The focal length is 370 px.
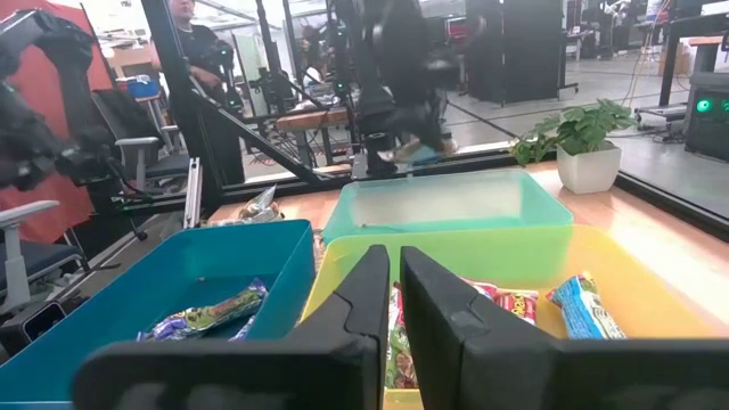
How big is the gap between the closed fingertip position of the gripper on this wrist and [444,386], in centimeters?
4.4

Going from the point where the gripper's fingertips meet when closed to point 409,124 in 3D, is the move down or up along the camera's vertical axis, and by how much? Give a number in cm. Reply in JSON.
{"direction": "up", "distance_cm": 13.2}

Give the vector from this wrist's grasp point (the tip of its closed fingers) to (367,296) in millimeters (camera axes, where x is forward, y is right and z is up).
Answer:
(-37, -10, 1)

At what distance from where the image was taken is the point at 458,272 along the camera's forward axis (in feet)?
1.20

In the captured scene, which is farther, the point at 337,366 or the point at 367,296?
the point at 367,296

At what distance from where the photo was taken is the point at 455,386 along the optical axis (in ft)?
0.21

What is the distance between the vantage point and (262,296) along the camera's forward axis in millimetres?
382

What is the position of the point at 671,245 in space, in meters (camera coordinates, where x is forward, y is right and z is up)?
(0.407, 0.341, -0.044)

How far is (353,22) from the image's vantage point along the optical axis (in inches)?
26.32

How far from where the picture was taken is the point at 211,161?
75.2cm

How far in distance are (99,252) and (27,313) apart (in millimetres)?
2603

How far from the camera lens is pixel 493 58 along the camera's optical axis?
13.771 feet

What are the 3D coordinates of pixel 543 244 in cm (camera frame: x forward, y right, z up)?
(34.8, 17.0, -3.6)

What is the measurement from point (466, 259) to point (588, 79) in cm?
468.6

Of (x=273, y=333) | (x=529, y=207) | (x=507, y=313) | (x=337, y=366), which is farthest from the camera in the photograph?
(x=529, y=207)

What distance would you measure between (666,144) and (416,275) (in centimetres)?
374.0

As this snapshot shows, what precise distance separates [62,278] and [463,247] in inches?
85.72

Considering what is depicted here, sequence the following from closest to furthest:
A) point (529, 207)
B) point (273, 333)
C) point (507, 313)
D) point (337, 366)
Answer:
point (337, 366), point (507, 313), point (273, 333), point (529, 207)

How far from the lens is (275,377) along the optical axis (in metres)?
0.03

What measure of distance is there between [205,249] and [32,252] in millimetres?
1724

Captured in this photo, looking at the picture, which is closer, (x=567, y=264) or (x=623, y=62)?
(x=567, y=264)

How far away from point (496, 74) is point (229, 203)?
416.8cm

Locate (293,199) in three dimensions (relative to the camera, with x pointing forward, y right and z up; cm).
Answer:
(74.4, -14.4, 1.2)

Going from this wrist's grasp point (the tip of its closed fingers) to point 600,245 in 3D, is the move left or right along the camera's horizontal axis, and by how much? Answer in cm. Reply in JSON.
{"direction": "right", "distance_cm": 19.8}

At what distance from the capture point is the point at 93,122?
72.8 cm

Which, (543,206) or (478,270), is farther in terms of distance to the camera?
(543,206)

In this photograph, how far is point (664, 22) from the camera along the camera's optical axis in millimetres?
2898
